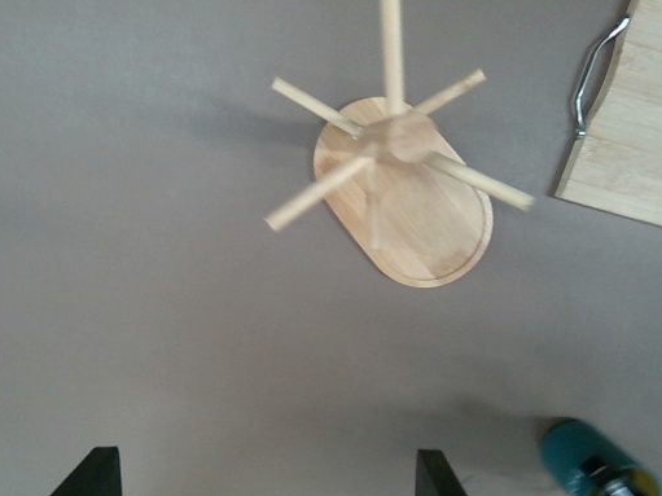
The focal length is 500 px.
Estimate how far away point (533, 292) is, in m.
0.563
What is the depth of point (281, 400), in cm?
60.6
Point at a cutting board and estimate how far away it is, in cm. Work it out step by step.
Pixel: (630, 166)
Edge pixels: (632, 0), (632, 218)
Apparent size = 218 - 0 = 218 px
Real size ~ 20.8 cm
Depth = focal length * real size / apparent size = 500 * 20.8 / 218 = 47.7 cm
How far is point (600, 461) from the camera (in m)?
0.514
